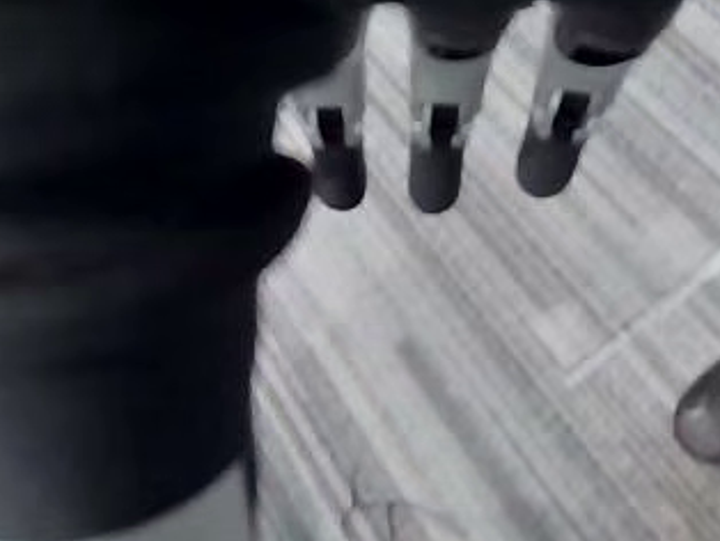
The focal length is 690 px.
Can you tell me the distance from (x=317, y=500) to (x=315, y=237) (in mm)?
269

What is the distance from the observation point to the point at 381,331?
683 mm

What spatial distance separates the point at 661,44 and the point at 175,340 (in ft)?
1.95

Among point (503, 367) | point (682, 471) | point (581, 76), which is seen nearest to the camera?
point (581, 76)

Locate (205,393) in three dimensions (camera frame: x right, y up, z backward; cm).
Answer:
(-1.6, -1.2, -7.2)

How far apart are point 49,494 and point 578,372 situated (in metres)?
0.54

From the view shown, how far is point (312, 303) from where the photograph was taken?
73.5cm

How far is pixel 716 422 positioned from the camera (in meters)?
0.48

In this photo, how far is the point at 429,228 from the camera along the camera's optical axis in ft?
2.18

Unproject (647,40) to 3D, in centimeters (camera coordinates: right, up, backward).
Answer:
(4.6, 3.7, -11.0)

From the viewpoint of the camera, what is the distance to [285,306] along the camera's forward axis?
757mm

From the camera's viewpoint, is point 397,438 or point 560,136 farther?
point 397,438

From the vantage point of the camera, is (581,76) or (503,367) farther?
(503,367)

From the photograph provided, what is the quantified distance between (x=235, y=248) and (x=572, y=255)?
1.812 feet

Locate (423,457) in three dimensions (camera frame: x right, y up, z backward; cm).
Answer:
(5.7, -17.2, -63.8)

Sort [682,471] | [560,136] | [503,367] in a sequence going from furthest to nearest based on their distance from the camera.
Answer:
[503,367] > [682,471] > [560,136]

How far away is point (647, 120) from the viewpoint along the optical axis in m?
0.56

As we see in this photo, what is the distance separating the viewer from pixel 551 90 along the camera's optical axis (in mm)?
146

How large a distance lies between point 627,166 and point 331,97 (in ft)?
1.57

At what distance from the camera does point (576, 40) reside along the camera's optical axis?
0.12 meters

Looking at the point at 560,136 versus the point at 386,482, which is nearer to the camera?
the point at 560,136

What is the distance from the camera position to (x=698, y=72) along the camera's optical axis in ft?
1.78
